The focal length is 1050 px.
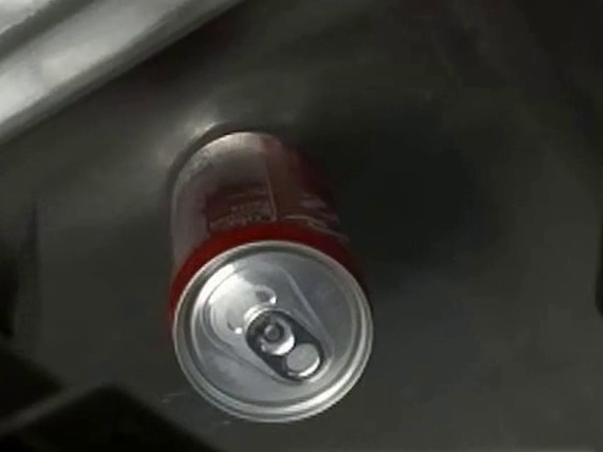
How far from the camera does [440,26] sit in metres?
0.244

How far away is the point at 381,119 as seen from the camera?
9.92 inches

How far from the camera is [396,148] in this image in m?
0.254

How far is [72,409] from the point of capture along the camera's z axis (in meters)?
0.097

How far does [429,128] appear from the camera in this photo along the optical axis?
0.254 meters

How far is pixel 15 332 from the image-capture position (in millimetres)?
127
